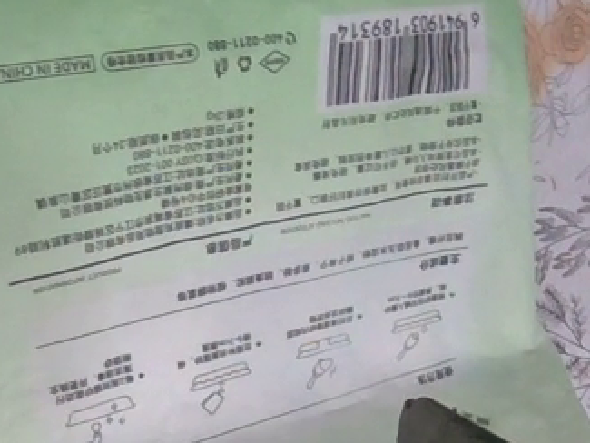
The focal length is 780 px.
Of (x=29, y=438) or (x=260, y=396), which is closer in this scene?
(x=29, y=438)

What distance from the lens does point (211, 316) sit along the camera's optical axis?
0.27 metres

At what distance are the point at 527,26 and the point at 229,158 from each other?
7.14 inches

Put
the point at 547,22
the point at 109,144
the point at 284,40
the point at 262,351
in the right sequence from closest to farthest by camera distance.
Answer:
the point at 109,144
the point at 284,40
the point at 262,351
the point at 547,22

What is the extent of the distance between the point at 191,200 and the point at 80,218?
3.8 centimetres

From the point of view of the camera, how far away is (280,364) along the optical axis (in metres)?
0.29

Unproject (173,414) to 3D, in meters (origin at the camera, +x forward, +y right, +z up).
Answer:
(0.265, -0.043, -0.068)

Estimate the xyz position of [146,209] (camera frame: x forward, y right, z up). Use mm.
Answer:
(242, -47, 4)

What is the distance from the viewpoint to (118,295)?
244 mm

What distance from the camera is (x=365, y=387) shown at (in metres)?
0.31

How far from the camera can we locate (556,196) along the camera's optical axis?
38.2 cm

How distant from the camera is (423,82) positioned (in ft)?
0.94

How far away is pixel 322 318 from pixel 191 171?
8.1cm

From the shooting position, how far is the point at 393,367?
317 millimetres

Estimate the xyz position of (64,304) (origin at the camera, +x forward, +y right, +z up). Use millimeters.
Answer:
(233, -71, -25)

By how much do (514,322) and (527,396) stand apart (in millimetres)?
32

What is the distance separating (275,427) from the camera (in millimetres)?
287

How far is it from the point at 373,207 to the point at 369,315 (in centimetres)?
4.3

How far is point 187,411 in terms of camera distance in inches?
10.55

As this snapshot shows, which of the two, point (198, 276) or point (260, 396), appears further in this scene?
point (260, 396)

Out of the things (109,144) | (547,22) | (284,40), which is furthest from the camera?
(547,22)

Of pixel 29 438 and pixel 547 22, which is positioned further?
pixel 547 22

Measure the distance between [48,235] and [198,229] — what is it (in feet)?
0.17
